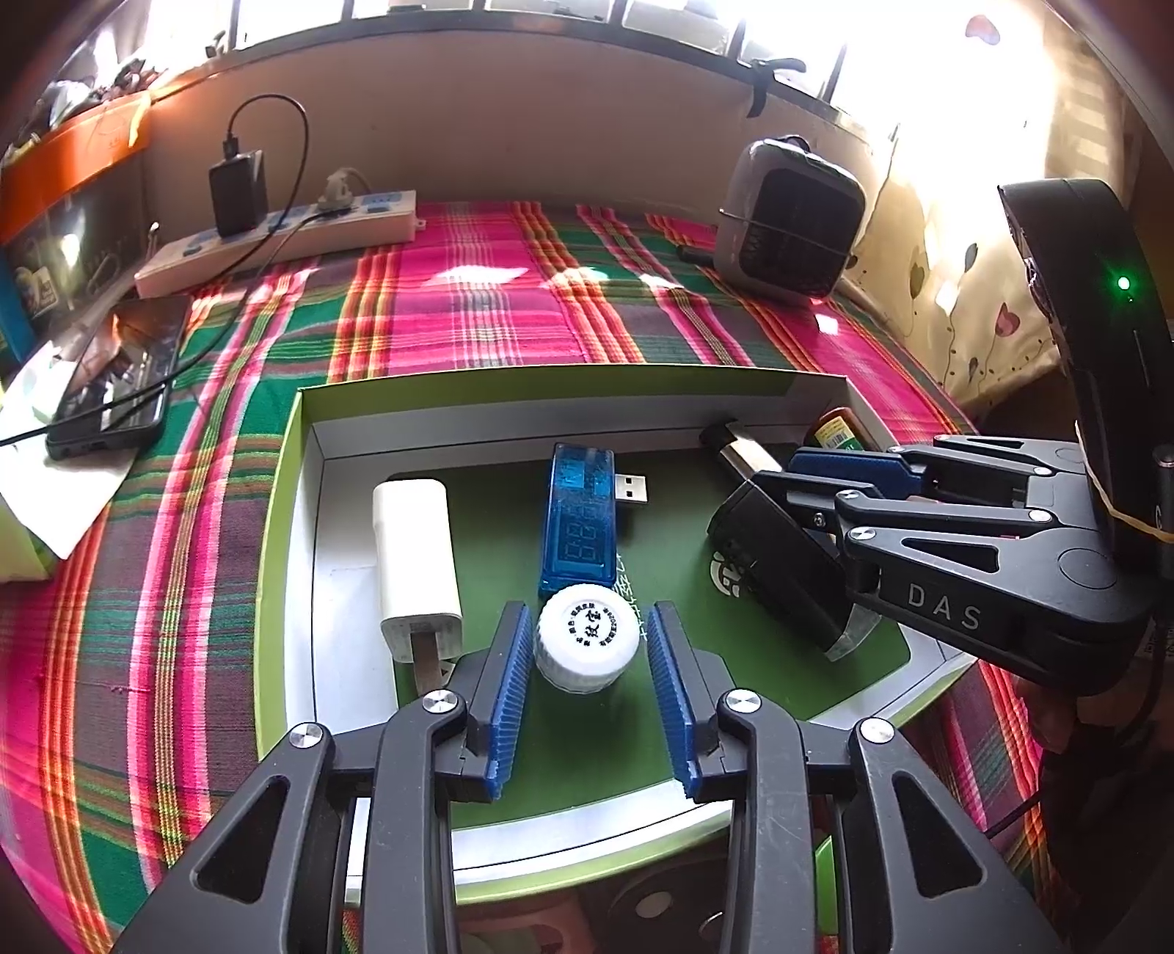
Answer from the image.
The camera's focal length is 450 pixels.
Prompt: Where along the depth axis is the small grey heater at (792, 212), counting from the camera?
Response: Looks like 26.8 cm.

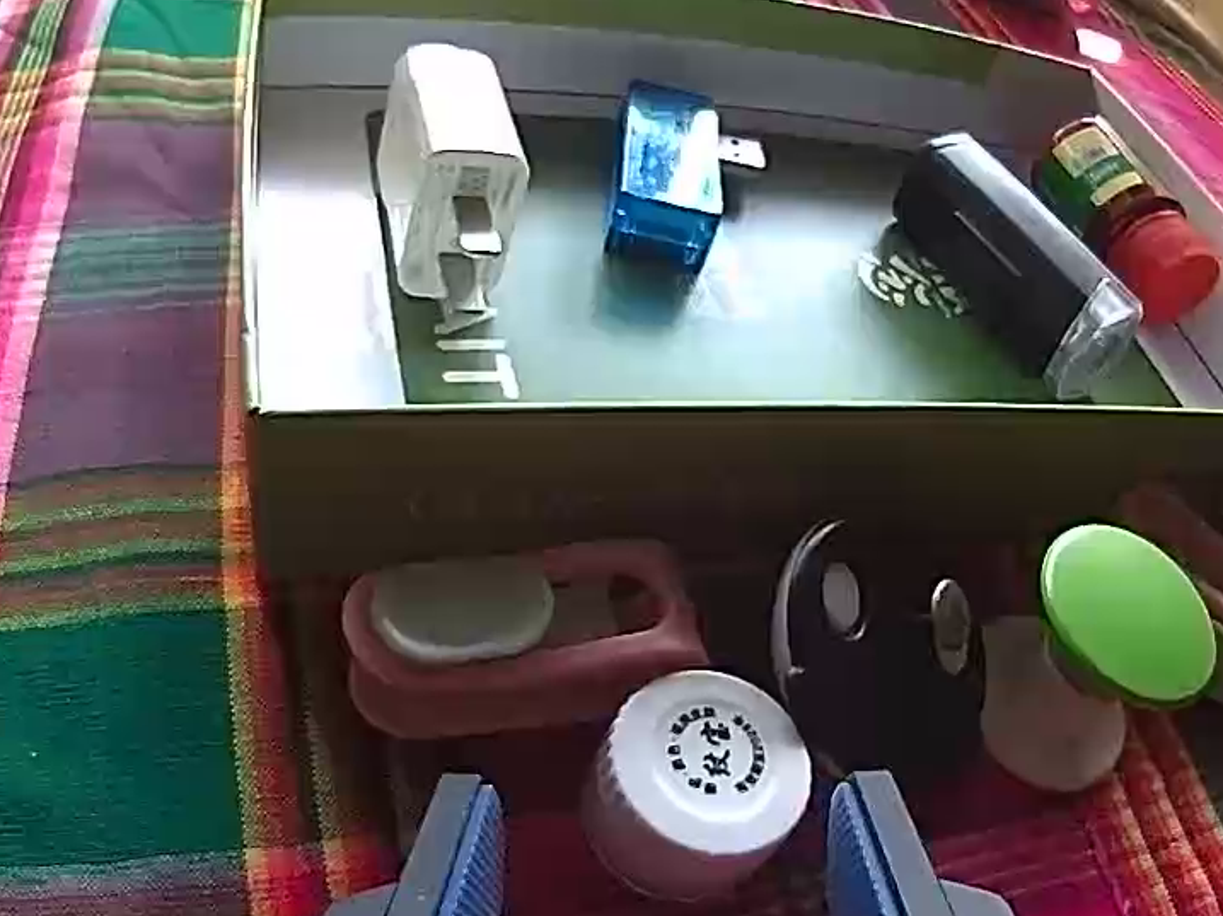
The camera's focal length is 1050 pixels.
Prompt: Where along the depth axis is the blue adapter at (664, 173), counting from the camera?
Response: Looks like 21.0 cm.

